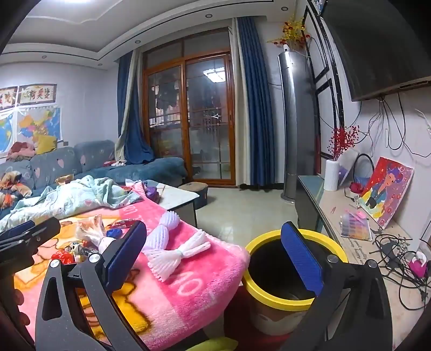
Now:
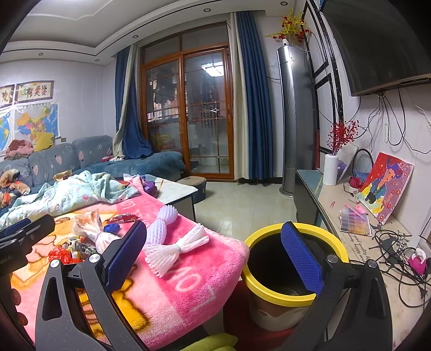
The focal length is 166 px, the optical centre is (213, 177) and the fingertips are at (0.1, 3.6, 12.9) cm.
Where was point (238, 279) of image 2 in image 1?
[238, 284]
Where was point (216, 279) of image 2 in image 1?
[217, 284]
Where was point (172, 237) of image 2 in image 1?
[174, 243]
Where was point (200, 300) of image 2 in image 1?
[201, 304]
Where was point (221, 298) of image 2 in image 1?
[221, 303]
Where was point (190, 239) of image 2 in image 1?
[192, 245]
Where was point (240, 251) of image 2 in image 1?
[240, 257]
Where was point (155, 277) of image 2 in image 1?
[157, 281]
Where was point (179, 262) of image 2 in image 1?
[181, 267]
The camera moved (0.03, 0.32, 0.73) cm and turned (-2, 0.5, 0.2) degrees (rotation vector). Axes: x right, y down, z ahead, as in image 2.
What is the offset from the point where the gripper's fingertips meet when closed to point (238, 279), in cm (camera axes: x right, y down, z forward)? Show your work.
Match in image 1: (238, 284)
Lens distortion: too large to triangulate
Estimated depth ≈ 27.0 cm
Right of the camera ≈ 4.6 cm
Down from the camera ≈ 19.5 cm
Offset = (right, down, depth) - fingertips = (4.6, 19.5, 27.0) - (0.1, 3.6, 12.9) = (4.5, 15.9, 14.1) cm
Would closing now pinch that exact spot? no
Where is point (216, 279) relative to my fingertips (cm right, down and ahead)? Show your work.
Match in image 1: (217, 284)
Lens distortion: too large to triangulate
Estimated depth ≈ 23.9 cm
Right of the camera ≈ 0.5 cm
Down from the camera ≈ 17.0 cm
Offset = (right, down, depth) - fingertips = (0.5, 17.0, 23.9) - (0.1, 3.6, 12.9) = (0.4, 13.4, 11.0) cm
Would closing now pinch that exact spot? no
